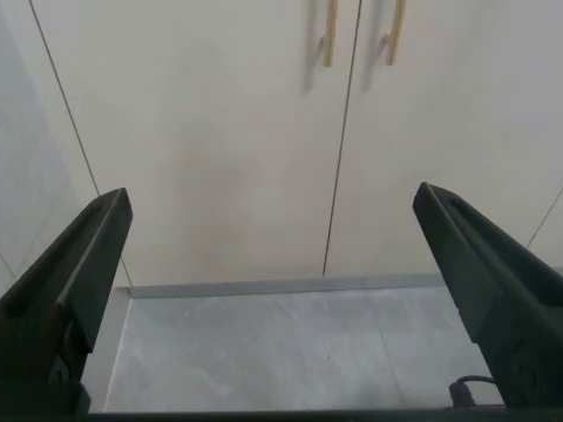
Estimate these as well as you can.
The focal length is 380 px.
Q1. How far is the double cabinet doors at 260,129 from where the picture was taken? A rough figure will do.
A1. 56 centimetres

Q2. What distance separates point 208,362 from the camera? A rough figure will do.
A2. 75 centimetres

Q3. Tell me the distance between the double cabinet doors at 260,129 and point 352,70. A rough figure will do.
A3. 15 centimetres

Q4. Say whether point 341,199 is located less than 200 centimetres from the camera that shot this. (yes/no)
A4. yes

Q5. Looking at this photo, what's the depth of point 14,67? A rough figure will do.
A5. 43 centimetres

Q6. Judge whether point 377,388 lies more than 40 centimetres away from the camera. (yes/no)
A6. yes

